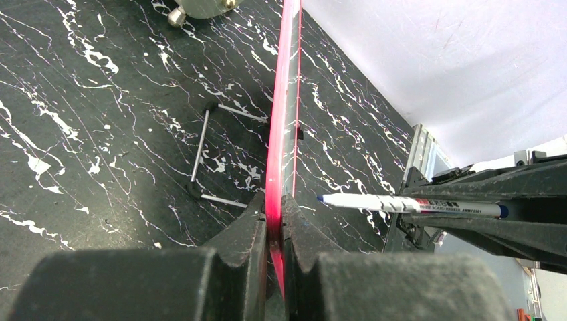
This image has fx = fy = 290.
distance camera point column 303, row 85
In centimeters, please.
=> 59.5 cm.
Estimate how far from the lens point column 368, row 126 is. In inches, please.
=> 26.6 in.
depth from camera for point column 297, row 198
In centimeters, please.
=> 45.9 cm.
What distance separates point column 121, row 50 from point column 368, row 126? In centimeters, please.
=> 51.5 cm.
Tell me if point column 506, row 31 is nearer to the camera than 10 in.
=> No.
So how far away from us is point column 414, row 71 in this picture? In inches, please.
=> 29.3 in.
